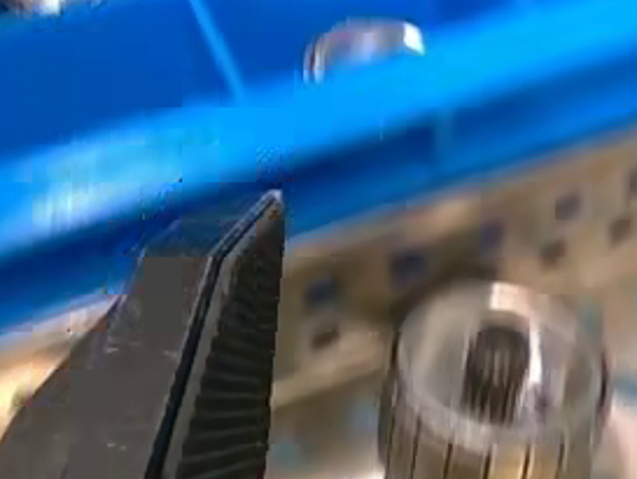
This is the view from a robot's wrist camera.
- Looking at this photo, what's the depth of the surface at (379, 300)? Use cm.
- ~15.0 cm
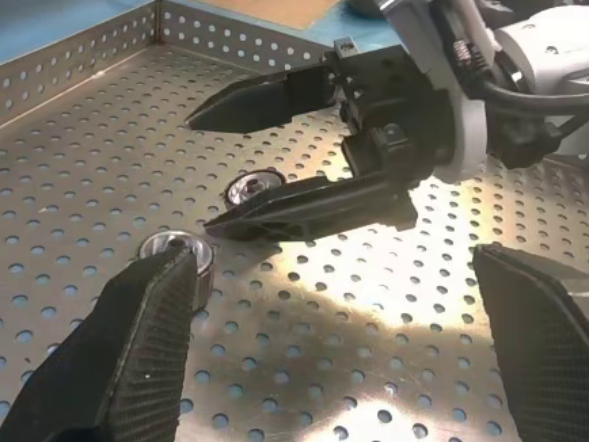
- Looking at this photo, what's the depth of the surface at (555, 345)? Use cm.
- ~7.7 cm
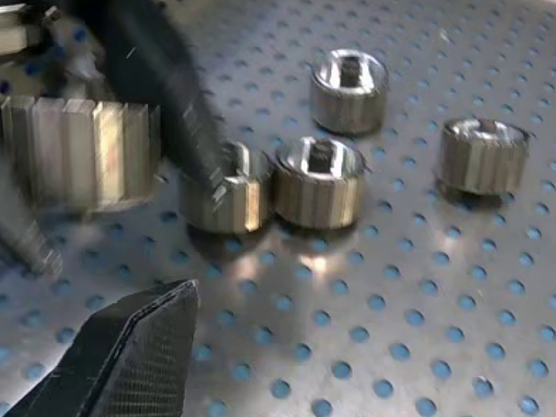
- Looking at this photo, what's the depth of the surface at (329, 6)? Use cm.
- ~34.7 cm
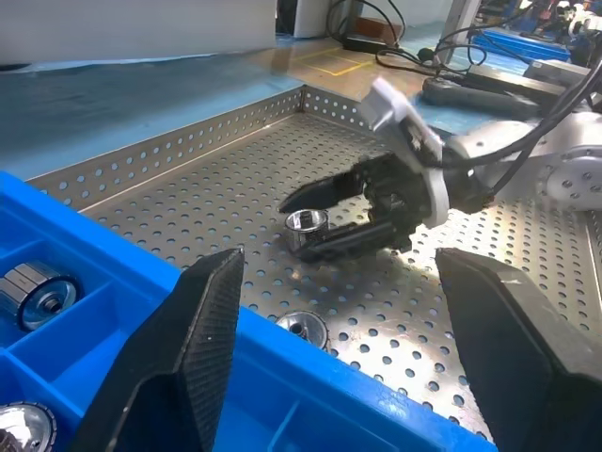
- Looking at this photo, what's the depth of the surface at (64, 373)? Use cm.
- ~17.3 cm
